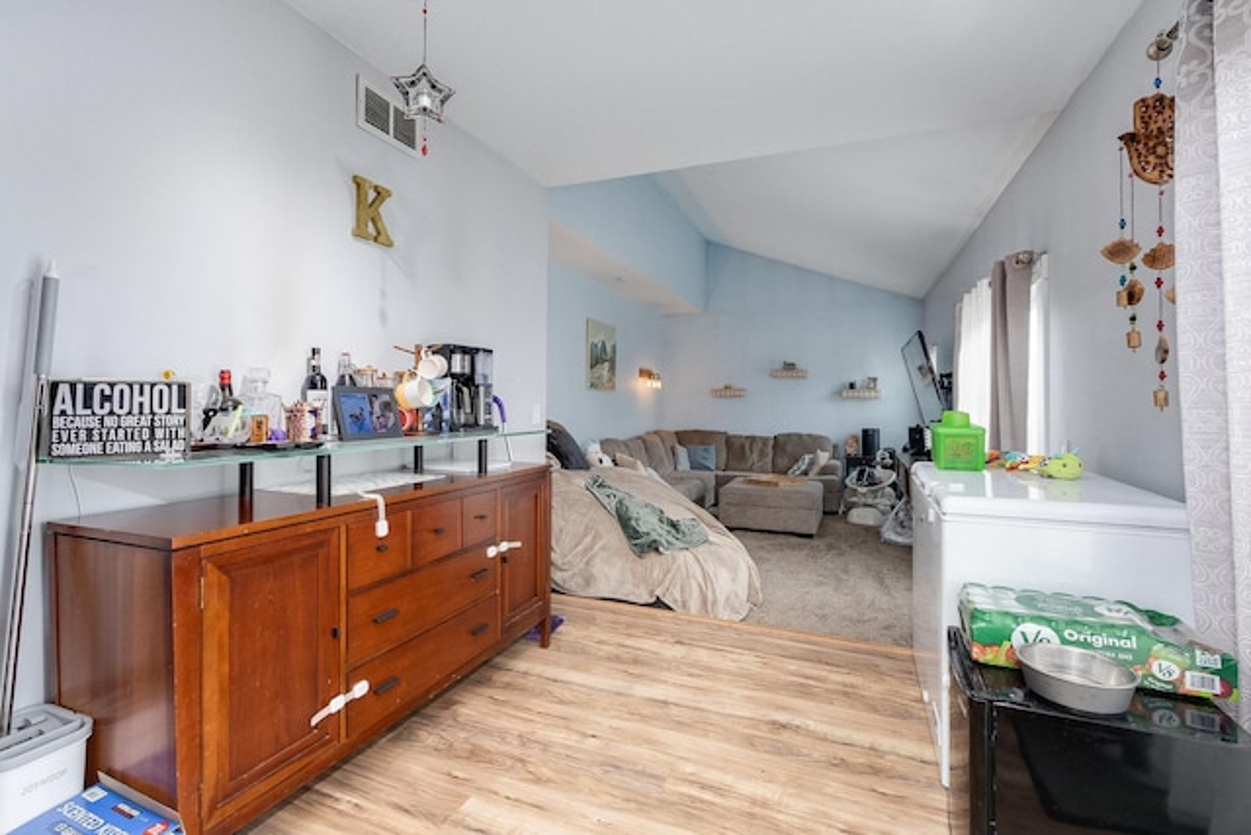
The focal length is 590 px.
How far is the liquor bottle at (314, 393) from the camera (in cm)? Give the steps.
Endpoints: (313, 347), (317, 440)
Actual span ~ 31.1 cm
Span in pixels = sqrt((317 - 313)**2 + (440 - 347)**2) = 93 px
Depth = focal length * actual span / span in pixels = 590 * 31.1 / 93 = 197.3 cm
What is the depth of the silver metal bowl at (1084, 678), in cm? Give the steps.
Endpoints: (1017, 658), (1137, 686)
Actual span ~ 24.2 cm
Span in pixels = sqrt((1137 - 1017)**2 + (686 - 658)**2) = 123 px
Depth = focal length * actual span / span in pixels = 590 * 24.2 / 123 = 116.1 cm
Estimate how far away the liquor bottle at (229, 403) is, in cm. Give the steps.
Endpoints: (230, 369), (230, 443)
Actual span ~ 20.4 cm
Span in pixels = 443 - 369 = 74 px
Depth = focal length * actual span / span in pixels = 590 * 20.4 / 74 = 162.6 cm
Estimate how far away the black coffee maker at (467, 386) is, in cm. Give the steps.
Endpoints: (463, 345), (463, 429)
Actual span ~ 35.7 cm
Span in pixels = 429 - 345 = 84 px
Depth = focal length * actual span / span in pixels = 590 * 35.7 / 84 = 250.8 cm
